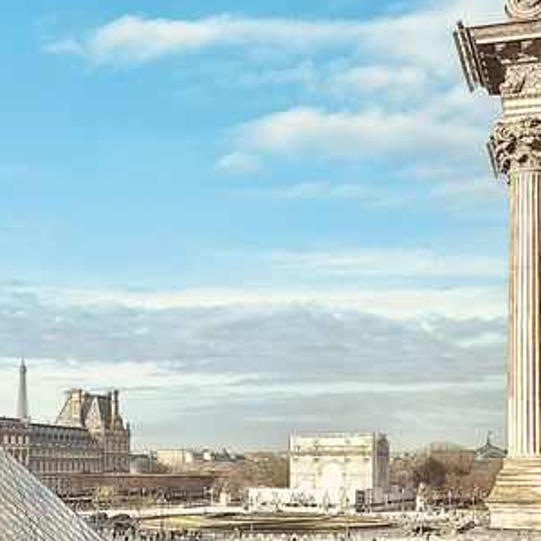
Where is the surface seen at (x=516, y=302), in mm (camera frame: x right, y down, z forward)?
(4020, 530, 19758)

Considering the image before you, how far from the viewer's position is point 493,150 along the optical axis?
21.0m

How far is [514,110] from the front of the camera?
20629 millimetres

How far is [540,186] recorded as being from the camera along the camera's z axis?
20.3 m

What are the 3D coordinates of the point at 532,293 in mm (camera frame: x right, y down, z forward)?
(4230, 377, 19533)

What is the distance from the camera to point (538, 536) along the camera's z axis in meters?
16.7

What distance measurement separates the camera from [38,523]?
48.3m

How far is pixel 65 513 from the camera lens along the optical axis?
51.8 meters

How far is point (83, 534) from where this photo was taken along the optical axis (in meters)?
51.0

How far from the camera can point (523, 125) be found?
2028cm

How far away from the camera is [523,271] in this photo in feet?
64.7
